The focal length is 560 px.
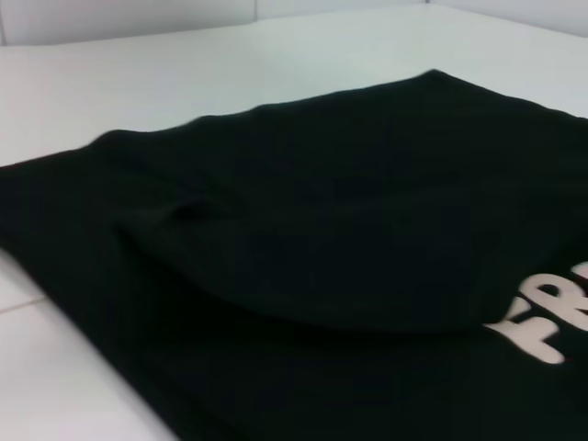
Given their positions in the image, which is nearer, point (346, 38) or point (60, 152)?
point (60, 152)

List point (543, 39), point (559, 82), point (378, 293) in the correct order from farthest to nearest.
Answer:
point (543, 39) → point (559, 82) → point (378, 293)

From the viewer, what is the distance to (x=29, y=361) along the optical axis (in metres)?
0.262

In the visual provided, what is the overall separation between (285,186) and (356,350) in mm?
176

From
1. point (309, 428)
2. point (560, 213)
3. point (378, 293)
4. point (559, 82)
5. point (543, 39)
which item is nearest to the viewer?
point (309, 428)

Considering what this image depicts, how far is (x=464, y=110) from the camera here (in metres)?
0.558

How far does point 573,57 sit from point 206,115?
53.7 cm

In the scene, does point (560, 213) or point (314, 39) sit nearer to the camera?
point (560, 213)

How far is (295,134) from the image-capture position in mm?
505

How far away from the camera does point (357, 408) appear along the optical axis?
0.238m

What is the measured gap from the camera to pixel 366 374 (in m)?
0.255

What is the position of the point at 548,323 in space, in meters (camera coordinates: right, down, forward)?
(0.133, 0.052, 0.290)

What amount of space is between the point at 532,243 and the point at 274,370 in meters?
0.195

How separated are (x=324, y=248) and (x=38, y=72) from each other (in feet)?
1.555

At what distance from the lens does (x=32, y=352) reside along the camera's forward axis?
267mm

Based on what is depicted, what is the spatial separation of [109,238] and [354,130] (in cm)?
26.1

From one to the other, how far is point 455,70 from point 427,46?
0.120m

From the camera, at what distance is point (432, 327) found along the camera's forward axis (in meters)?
0.281

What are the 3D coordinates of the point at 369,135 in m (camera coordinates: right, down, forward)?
(0.074, -0.080, 0.508)

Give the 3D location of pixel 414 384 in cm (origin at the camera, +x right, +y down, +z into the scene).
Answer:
(5.7, 7.2, 25.1)

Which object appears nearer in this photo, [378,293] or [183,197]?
[378,293]

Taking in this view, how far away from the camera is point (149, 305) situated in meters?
0.284

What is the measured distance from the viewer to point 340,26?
0.897m
